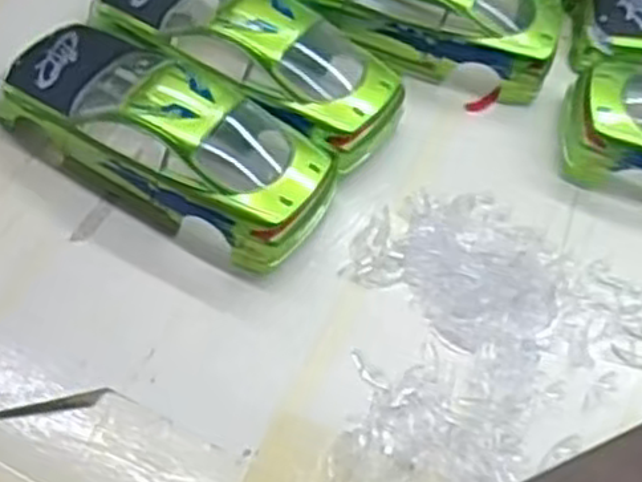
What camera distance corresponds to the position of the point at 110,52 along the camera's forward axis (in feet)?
1.09

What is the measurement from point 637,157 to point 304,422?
16.4 centimetres

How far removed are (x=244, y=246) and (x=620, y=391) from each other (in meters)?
0.14

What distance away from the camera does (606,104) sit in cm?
35.4

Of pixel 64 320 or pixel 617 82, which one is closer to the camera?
pixel 64 320

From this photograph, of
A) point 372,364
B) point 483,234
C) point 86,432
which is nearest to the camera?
point 86,432

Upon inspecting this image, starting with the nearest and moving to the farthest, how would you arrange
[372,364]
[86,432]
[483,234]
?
1. [86,432]
2. [372,364]
3. [483,234]

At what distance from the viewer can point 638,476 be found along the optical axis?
0.925 feet

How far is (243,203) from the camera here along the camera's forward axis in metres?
0.30

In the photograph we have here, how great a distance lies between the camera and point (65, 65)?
0.32 meters

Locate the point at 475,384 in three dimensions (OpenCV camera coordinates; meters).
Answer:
(0.050, 0.048, 0.301)

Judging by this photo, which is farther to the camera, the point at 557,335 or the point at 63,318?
the point at 557,335

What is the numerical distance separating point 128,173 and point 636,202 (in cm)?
19.8

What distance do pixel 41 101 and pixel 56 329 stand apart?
0.286 ft

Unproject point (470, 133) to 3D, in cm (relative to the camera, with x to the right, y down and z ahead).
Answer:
(5.9, -4.3, 37.3)

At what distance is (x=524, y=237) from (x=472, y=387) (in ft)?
0.23

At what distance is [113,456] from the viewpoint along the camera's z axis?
0.26m

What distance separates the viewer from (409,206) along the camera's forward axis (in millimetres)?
341

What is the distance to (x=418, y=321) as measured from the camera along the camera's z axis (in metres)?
0.31

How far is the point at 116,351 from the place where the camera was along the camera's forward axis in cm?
28.4

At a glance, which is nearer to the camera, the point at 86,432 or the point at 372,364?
the point at 86,432

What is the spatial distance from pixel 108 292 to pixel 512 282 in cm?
14.1

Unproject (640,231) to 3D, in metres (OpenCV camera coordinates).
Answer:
(0.119, -0.003, 0.356)
